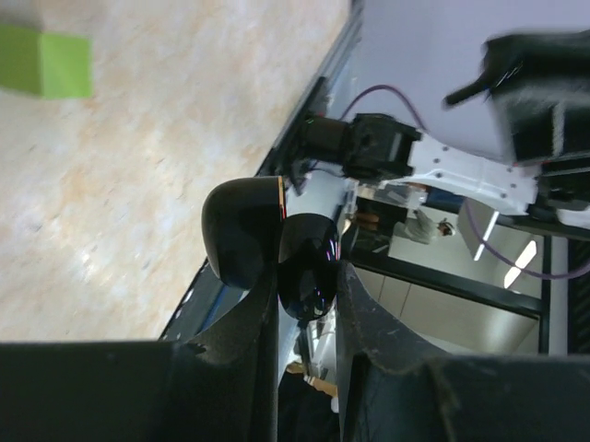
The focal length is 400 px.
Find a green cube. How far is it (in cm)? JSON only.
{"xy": [41, 63], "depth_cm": 15.4}
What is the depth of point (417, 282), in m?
4.425
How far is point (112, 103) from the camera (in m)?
0.227
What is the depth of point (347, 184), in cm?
105.6
